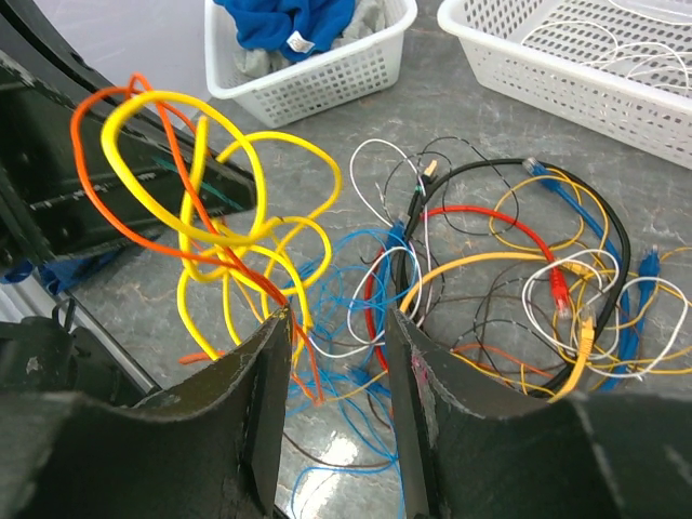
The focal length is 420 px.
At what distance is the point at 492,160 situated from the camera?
46.1 cm

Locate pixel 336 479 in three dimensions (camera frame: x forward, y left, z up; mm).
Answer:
(371, 6, -194)

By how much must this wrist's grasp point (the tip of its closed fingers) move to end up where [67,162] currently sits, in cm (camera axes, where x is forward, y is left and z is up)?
(0.3, 9.9, 5.6)

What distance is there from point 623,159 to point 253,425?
0.48 metres

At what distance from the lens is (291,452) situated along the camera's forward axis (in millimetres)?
393

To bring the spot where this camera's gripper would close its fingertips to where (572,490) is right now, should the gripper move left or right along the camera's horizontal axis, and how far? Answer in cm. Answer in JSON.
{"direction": "right", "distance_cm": 2.1}

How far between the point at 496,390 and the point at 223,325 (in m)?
0.43

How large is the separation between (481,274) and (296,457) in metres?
0.25

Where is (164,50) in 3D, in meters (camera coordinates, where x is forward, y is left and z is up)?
(0.668, 0.286, 0.335)

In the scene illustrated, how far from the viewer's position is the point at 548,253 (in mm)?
391

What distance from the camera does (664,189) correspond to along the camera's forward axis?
404 millimetres

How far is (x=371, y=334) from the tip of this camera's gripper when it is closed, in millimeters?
272

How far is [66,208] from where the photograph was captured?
0.16 m

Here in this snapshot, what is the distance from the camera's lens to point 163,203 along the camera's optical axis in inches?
6.70

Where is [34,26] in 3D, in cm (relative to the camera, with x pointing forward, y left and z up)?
(14.5, 10.7, 8.1)

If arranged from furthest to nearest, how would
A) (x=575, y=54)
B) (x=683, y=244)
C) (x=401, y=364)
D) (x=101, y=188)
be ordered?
(x=575, y=54), (x=683, y=244), (x=101, y=188), (x=401, y=364)

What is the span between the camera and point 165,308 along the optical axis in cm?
51.1

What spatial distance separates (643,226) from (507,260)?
0.417ft

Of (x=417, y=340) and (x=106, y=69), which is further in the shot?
(x=106, y=69)

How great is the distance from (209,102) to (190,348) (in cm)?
41.1

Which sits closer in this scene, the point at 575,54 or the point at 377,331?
the point at 377,331

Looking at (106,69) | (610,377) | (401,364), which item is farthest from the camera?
(106,69)

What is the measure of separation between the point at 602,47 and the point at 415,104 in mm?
225

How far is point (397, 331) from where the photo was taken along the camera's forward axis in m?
0.12

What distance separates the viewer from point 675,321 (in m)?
0.35

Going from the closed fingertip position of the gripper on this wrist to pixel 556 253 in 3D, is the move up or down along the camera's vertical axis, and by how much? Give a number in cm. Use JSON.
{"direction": "up", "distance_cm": 2.7}

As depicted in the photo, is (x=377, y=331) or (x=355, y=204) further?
(x=355, y=204)
